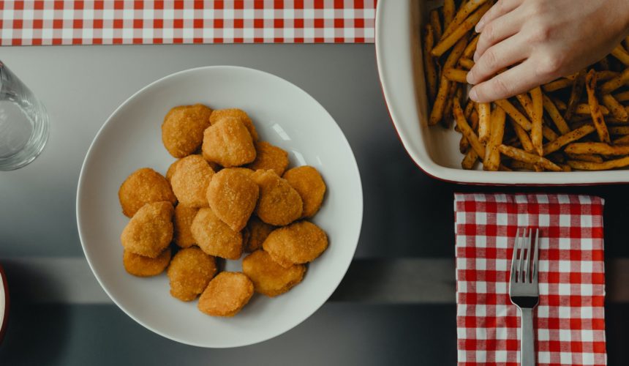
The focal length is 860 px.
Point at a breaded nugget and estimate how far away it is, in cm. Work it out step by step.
Location: (295, 244)
Edge pixels: (264, 249), (327, 238)
Size in pixels = √((327 - 264)² + (249 - 238)²) = 64 px
True size ≈ 5.4 cm
Distance from the camera = focal length × true size / size in pixels = 860 × 5.4 / 64 = 72.6 cm
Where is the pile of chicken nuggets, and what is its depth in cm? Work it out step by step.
Location: (221, 212)
Edge pixels: (142, 168), (303, 275)
Size in pixels = √((303 - 142)² + (275 - 168)²) = 193 px
True size ≈ 16.4 cm
Distance from the camera = focal length × true size / size in pixels = 860 × 16.4 / 193 = 73.1 cm
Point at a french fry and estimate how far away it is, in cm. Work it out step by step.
Location: (445, 84)
Edge pixels: (431, 124), (461, 38)
Size in pixels = √((461 - 431)² + (124 - 38)²) = 91 px
True size ≈ 7.7 cm
Distance from the camera = focal length × true size / size in pixels = 860 × 7.7 / 91 = 72.8 cm
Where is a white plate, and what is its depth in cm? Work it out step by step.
Location: (147, 149)
Edge pixels: (85, 252), (349, 145)
Size in pixels = √((349 - 85)² + (252 - 145)²) = 285 px
True size ≈ 24.7 cm
Distance from the camera = focal length × true size / size in pixels = 860 × 24.7 / 285 = 74.5 cm
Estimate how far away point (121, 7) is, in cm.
80.5
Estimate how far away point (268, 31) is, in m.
0.804
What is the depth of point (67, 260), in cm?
78.0
